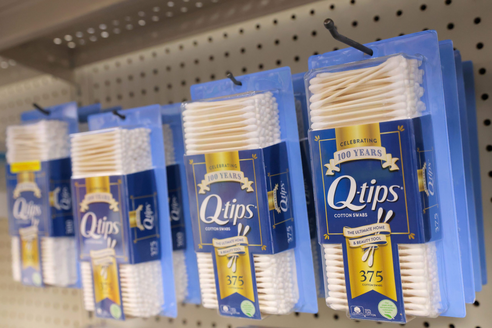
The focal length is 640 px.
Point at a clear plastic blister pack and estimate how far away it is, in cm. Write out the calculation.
Pixel: (383, 181)
Edge pixels: (371, 44), (397, 321)
Apparent size = √((397 - 371)² + (321 - 44)²) = 278 px
Real size ≈ 22.1 cm
Depth = focal length · real size / apparent size = 640 · 22.1 / 278 = 50.9 cm
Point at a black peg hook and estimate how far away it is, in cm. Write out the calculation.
Pixel: (344, 38)
Edge pixels: (323, 22), (372, 55)
Apparent size = √((372 - 323)² + (55 - 22)²) = 59 px
Real size ≈ 4.6 cm
Depth = focal length · real size / apparent size = 640 · 4.6 / 59 = 49.9 cm
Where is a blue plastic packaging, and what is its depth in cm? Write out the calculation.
Pixel: (440, 148)
Edge pixels: (395, 38), (464, 315)
Apparent size = √((464 - 395)² + (315 - 38)²) = 285 px
Real size ≈ 22.9 cm
Depth = focal length · real size / apparent size = 640 · 22.9 / 285 = 51.4 cm
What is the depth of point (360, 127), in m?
0.500
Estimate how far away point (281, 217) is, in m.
0.565
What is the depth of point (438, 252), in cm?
50.9
